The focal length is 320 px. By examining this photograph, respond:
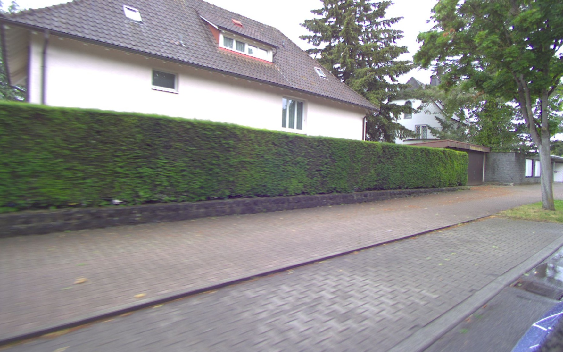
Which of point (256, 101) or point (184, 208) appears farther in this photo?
point (256, 101)

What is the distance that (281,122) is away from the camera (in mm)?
16035

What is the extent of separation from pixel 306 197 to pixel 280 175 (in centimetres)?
113

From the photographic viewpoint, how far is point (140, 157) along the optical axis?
6.56m

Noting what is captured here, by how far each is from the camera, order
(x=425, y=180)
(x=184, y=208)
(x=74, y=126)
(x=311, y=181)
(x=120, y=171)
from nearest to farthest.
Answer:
1. (x=74, y=126)
2. (x=120, y=171)
3. (x=184, y=208)
4. (x=311, y=181)
5. (x=425, y=180)

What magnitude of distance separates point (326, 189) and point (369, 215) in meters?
2.18

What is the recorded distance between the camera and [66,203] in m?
5.87

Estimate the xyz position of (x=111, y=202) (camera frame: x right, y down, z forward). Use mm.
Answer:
(-3361, 504, 6361)

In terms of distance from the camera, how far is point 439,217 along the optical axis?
8.25 m

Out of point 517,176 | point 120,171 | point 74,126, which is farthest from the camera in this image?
point 517,176

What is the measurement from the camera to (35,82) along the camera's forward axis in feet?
32.3

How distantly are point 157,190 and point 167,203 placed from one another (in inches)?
14.3

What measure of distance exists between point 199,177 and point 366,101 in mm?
15215

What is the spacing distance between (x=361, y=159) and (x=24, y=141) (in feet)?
30.1

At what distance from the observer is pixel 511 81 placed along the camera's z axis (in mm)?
10741

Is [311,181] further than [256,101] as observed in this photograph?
No

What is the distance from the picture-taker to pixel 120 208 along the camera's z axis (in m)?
6.21

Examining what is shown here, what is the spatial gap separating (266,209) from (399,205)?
4749 millimetres

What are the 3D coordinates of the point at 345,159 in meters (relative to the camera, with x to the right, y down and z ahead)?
(2.17, -0.53, 10.61)

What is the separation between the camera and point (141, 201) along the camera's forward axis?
6673 mm

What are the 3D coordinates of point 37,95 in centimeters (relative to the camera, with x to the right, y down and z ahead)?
(-756, -240, 995)

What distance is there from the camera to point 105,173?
615 centimetres

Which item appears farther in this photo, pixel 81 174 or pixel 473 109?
pixel 473 109
